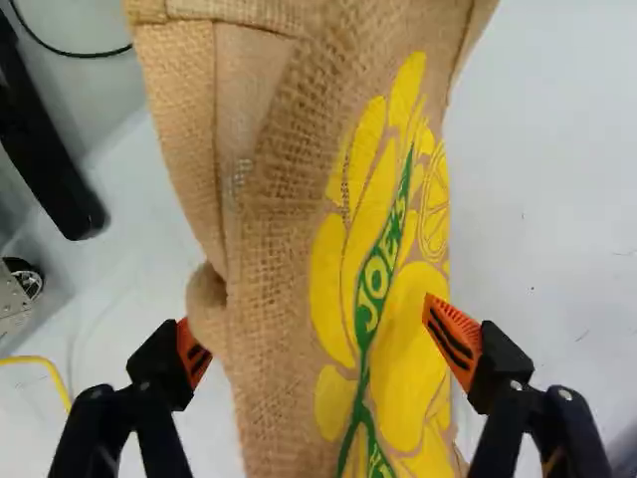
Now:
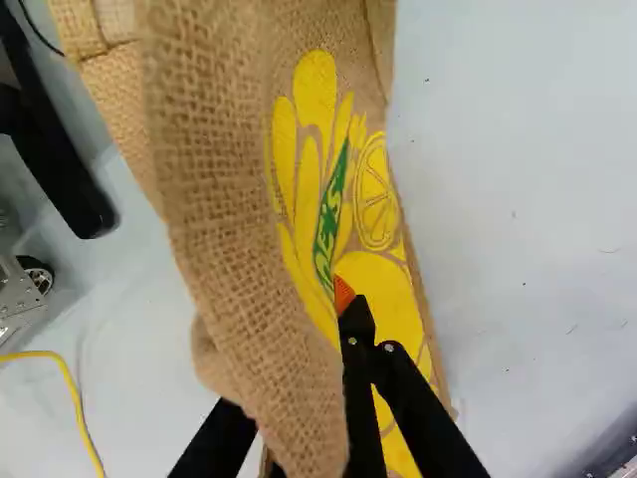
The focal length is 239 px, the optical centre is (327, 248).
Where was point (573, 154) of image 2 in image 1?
[583, 154]
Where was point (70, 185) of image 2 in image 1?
[58, 185]
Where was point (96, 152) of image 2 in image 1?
[85, 151]
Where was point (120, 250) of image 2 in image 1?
[110, 252]
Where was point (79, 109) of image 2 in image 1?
[69, 106]
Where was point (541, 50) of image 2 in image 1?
[549, 45]
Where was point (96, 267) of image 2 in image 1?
[85, 270]
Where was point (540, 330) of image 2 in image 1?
[548, 338]
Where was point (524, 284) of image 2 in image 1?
[530, 290]
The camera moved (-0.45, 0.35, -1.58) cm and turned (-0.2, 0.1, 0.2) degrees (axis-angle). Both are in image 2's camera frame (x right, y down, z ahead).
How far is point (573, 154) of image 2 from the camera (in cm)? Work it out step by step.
Same point in image 1: (583, 154)
Lens distortion: too large to triangulate
Estimated depth ≈ 29.2 cm
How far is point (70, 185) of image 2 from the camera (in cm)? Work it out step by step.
Same point in image 1: (58, 185)
Lens distortion: too large to triangulate
Estimated depth ≈ 36.9 cm
